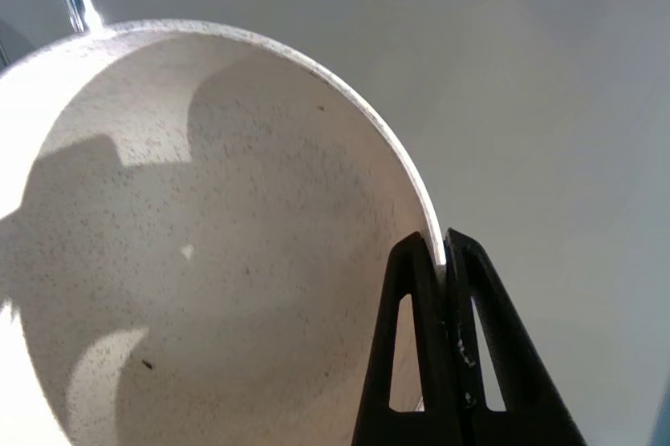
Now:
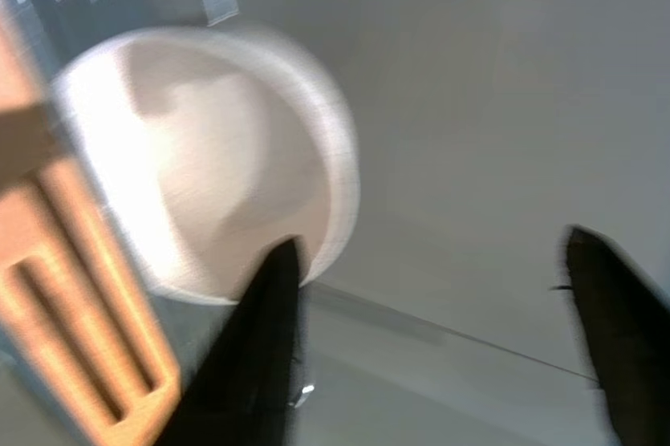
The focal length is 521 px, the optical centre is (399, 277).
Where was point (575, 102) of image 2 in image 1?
[575, 116]
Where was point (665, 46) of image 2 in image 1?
out of view
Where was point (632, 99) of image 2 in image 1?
[648, 108]
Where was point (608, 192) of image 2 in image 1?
[617, 227]
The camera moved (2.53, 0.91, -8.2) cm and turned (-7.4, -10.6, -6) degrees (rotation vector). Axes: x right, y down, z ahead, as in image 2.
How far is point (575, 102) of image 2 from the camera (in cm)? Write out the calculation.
Match in image 1: (575, 116)
Lens distortion: small
Without the rotation = (575, 116) rotated by (7.4, 10.6, 6) degrees = (726, 48)
Shift in x = 726 − 575 = 151 px
Pixels from centre = 726 − 399 = 327 px
Depth = (focal length × move right − pixels from centre × move ahead) ÷ shift = (521 × 2.53 − 327 × (-8.2)) ÷ 151 = (1318.13 − (-2681.4)) ÷ 151 = 3999.53 ÷ 151 = 26.5 cm
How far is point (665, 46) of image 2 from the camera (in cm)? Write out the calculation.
Match in image 1: out of view, so can't triangulate
Depth ≈ 23.1 cm
